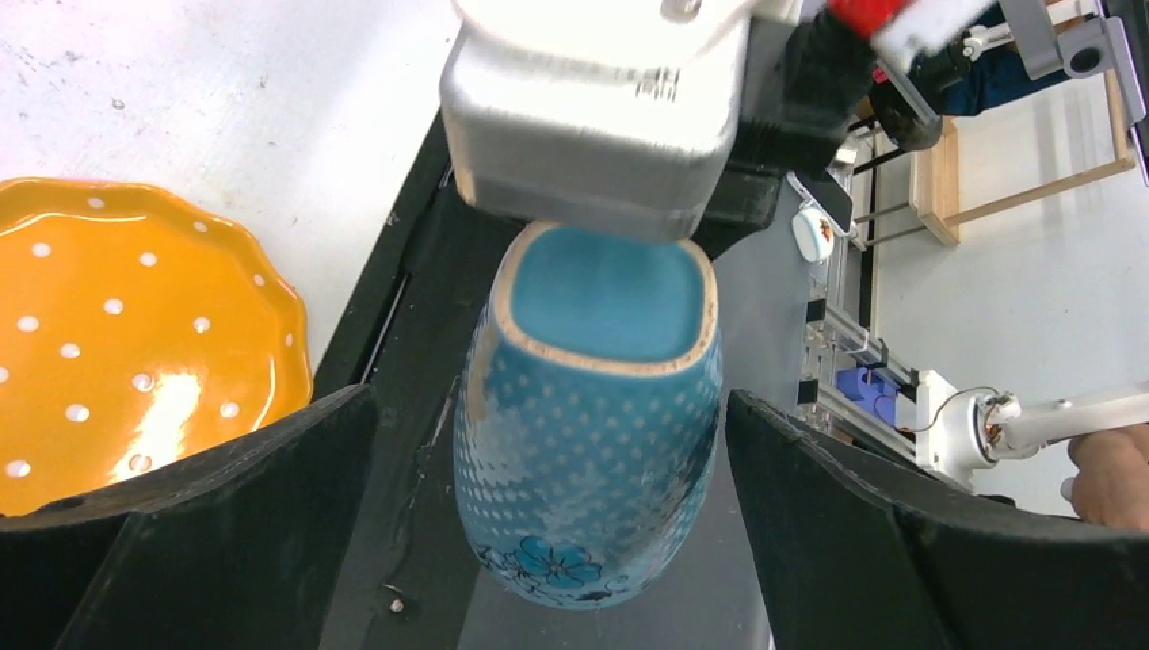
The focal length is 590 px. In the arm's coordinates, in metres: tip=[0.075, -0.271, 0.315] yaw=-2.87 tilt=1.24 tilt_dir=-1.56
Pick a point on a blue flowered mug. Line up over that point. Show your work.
Blue flowered mug: at (592, 375)
Going straight down, the gripper lands at: (551, 398)
Gap right in the image ≈ -0.012 m, ignoring height (the point only appears right of the landing spot because of the viewpoint)
Gap up in the image ≈ -0.001 m
Image right, in the arm's axes = (cos(yaw), sin(yaw)) = (cos(-2.87), sin(-2.87)) = (-0.963, -0.268)
Image up, in the arm's axes = (-sin(yaw), cos(yaw)) = (0.268, -0.963)
Move = gap right * image right + gap up * image up = -0.012 * (-0.963, -0.268) + (-0.001) * (0.268, -0.963) = (0.011, 0.004) m
Goal = tip + move = (0.075, -0.271) + (0.011, 0.004) = (0.086, -0.267) m
Distance to move = sqrt(0.011^2 + 0.004^2) = 0.012 m
Lined up already (within 0.02 m)? 0.012 < 0.02, so yes
